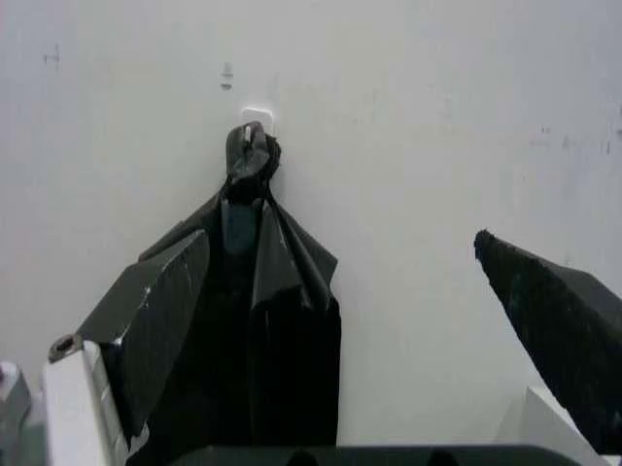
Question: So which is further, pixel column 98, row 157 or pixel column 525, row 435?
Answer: Pixel column 98, row 157

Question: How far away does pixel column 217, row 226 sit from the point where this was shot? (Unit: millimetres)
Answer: Around 427 millimetres

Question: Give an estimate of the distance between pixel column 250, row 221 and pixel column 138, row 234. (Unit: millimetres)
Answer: Around 201 millimetres

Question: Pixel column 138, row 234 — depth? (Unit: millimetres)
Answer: Around 484 millimetres

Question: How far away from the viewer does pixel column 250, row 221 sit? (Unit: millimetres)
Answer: Around 410 millimetres

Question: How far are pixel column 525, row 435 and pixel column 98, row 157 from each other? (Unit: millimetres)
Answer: Around 686 millimetres

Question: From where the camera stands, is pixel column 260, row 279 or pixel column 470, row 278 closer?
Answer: Pixel column 260, row 279

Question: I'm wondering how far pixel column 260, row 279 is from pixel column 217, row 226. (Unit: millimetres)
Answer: Around 120 millimetres

